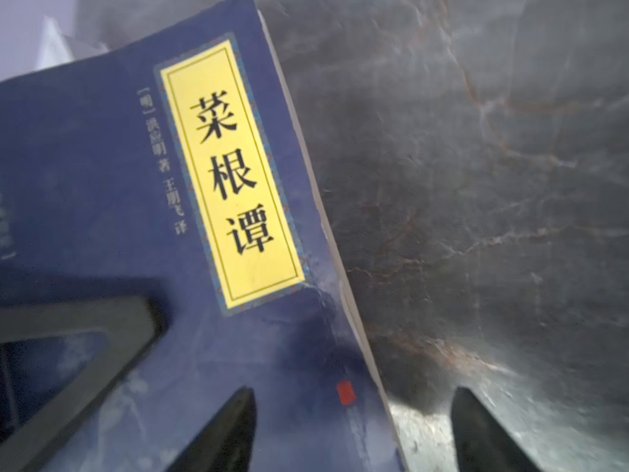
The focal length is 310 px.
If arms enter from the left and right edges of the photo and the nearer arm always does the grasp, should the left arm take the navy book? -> yes
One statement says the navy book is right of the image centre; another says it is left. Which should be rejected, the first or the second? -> the first
